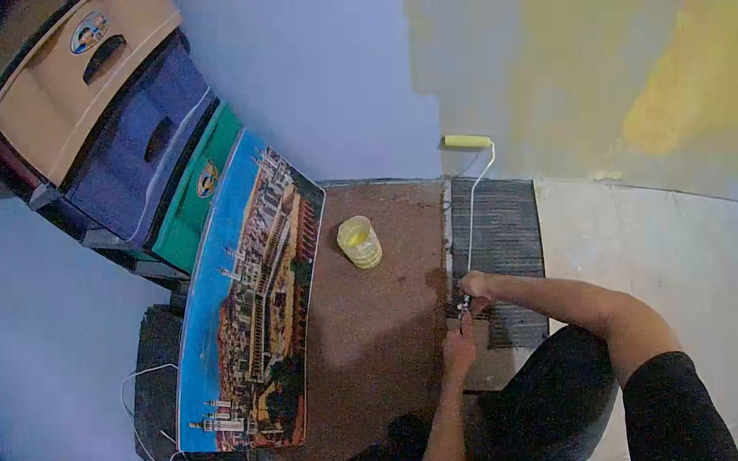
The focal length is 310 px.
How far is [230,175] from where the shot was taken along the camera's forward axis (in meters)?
0.648

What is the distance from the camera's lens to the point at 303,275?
0.813 meters

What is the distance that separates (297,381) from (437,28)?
36.82 inches

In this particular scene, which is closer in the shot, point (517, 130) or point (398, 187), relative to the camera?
point (517, 130)

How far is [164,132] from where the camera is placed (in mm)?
486

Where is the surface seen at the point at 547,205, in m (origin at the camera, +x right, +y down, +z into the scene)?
(0.521, -0.078, 0.783)

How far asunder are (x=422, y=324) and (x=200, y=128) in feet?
2.326

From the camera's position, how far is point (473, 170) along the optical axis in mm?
832

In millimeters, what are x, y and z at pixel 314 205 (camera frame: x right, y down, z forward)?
(-169, -76, 925)

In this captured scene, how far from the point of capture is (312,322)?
783 mm

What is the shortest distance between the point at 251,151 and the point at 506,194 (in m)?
0.723

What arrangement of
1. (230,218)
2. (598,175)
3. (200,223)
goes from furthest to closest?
(598,175), (230,218), (200,223)

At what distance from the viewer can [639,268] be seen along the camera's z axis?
651 millimetres

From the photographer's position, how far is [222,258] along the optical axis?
1.953ft

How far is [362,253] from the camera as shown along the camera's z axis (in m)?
0.739

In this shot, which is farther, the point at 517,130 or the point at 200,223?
the point at 517,130

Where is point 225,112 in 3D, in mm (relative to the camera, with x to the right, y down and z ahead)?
(-355, -282, 638)

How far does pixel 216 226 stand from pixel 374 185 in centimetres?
50.4

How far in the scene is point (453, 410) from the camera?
454 mm

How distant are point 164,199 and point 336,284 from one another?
50.0 cm

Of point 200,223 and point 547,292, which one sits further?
point 200,223

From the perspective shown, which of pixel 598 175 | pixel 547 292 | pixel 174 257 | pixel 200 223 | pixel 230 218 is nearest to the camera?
pixel 547 292

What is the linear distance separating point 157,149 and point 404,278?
2.204ft
